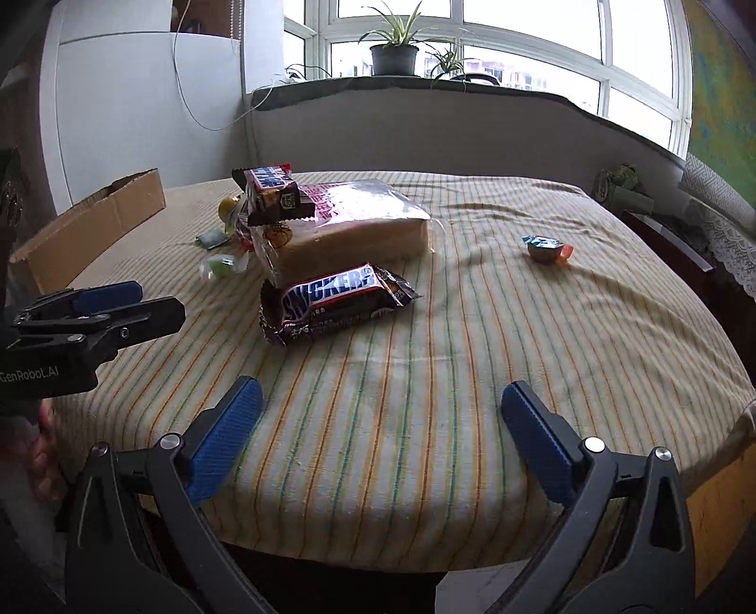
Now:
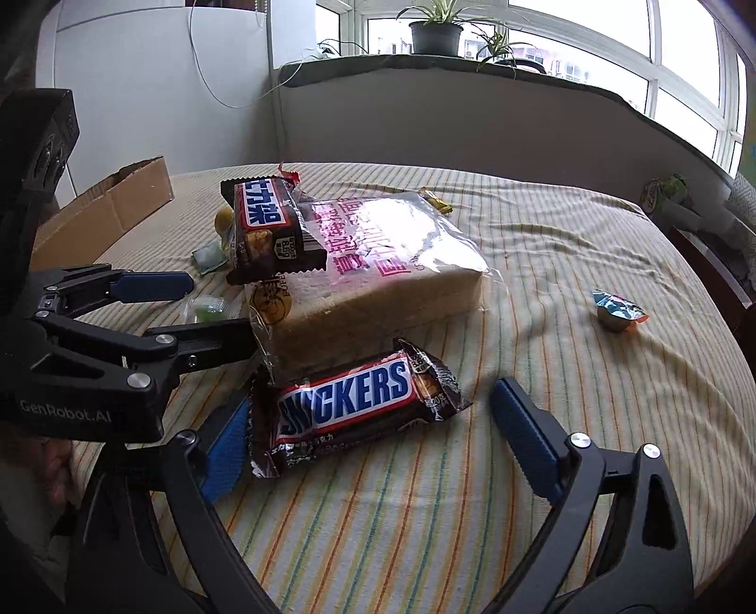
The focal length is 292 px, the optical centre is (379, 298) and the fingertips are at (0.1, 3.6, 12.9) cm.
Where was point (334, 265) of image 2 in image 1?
[319, 215]
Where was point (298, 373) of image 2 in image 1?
[296, 280]
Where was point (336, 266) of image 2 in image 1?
[321, 216]
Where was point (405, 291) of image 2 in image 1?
[370, 230]
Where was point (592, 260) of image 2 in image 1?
[527, 223]
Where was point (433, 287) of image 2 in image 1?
[391, 229]
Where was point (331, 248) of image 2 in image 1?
[317, 208]
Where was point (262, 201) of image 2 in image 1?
[268, 177]
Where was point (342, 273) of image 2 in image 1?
[325, 220]
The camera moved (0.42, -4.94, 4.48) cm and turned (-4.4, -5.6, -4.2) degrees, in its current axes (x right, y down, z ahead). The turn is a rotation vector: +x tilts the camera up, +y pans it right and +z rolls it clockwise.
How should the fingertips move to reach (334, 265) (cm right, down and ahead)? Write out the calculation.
Match in image 1: (319, 215)
Lens distortion: small
With the camera's turn undone = (319, 215) rotated by (4.4, 5.6, 4.2) degrees = (354, 188)
Shift in y = 188 - 265 = -77 px
Pixels from centre = 188 - 298 = -110 px
Depth = (focal length * move down - pixels from centre * move ahead) / shift = (292 * (-4.94) - (-110) * 4.48) / (-77) = (-1442.48 - (-492.8)) / (-77) = -949.68 / (-77) = 12.3 cm
Right of the camera = (x - centre x) * depth / focal length = (334 - 379) * 12.3 / 292 = -1.9 cm
Down from the camera = (y - centre y) * depth / focal length = (265 - 298) * 12.3 / 292 = -1.4 cm
From the fingertips = (right, down, depth) - fingertips = (-1.9, -1.4, 12.3) - (0.1, 3.6, 12.9) = (-2.0, -5.0, -0.6) cm
Between the fingers? no
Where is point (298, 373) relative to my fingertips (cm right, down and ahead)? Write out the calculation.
Match in image 1: (296, 280)
Lens distortion: small
With the camera's turn undone = (296, 280) rotated by (4.4, 5.6, 4.2) degrees = (328, 253)
Shift in y = 253 - 373 = -120 px
Pixels from centre = 253 - 298 = -45 px
Depth = (focal length * move down - pixels from centre * move ahead) / shift = (292 * (-4.94) - (-45) * 4.48) / (-120) = (-1442.48 - (-201.6)) / (-120) = -1240.88 / (-120) = 10.3 cm
Right of the camera: about -3.0 cm
Down from the camera: about 2.8 cm
From the fingertips = (right, down, depth) - fingertips = (-3.0, 2.8, 10.3) - (0.1, 3.6, 12.9) = (-3.1, -0.8, -2.6) cm
Between the fingers? maybe
